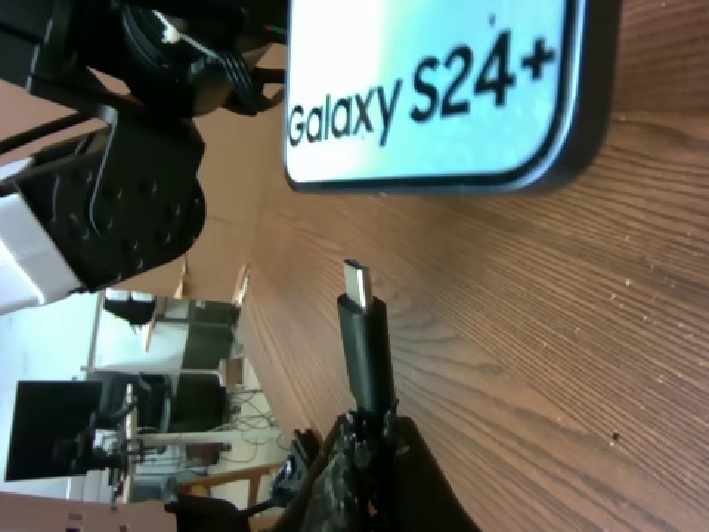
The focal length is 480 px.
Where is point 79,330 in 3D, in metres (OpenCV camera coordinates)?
(-2.456, 0.575, 4.457)

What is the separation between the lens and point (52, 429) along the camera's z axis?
10.431ft

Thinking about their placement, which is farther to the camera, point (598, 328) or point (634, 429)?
point (598, 328)

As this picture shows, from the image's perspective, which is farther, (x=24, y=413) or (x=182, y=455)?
(x=182, y=455)

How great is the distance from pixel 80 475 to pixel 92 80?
3.52m

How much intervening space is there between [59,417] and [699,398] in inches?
148.83

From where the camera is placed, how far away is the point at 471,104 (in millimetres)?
61

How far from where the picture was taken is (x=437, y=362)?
14.20 inches

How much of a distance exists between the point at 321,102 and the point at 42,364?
510.1cm

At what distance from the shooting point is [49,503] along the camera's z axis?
0.32 metres

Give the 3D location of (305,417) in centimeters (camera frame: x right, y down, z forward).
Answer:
(-5.8, 18.1, 58.0)

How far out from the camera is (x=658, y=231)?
8.62 inches

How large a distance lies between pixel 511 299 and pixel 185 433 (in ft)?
12.52

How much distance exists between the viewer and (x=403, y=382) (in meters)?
0.40

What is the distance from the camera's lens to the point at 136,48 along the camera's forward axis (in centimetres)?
20.1

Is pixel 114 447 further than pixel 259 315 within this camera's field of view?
Yes

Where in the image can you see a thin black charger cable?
(367, 348)

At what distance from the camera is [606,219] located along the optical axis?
24.6 cm
